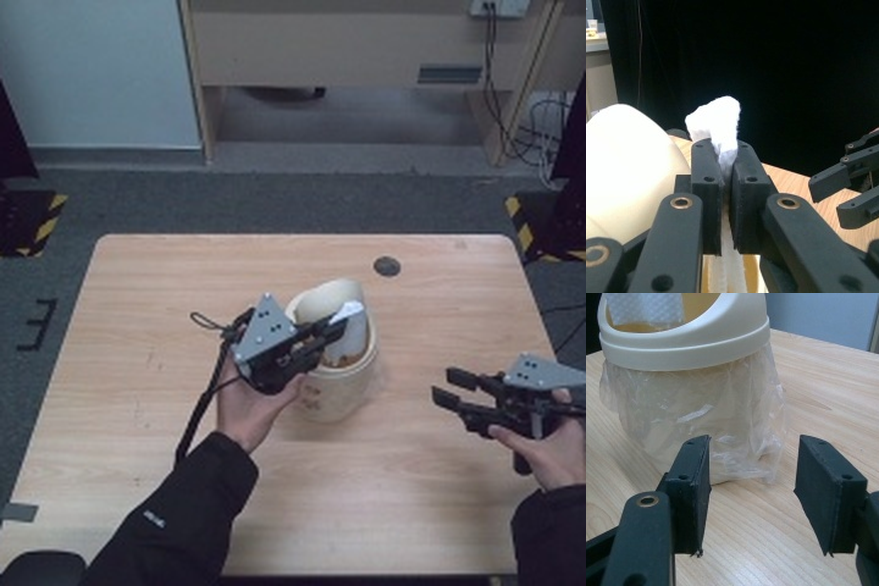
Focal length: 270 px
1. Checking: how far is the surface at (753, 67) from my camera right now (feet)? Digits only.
4.3
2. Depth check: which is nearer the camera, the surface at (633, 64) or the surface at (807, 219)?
surface at (807, 219)
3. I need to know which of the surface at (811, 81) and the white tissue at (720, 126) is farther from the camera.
surface at (811, 81)
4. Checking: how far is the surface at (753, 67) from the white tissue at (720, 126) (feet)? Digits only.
4.2
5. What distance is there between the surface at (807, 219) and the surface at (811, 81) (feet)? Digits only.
4.0
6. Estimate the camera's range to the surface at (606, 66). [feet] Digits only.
5.1
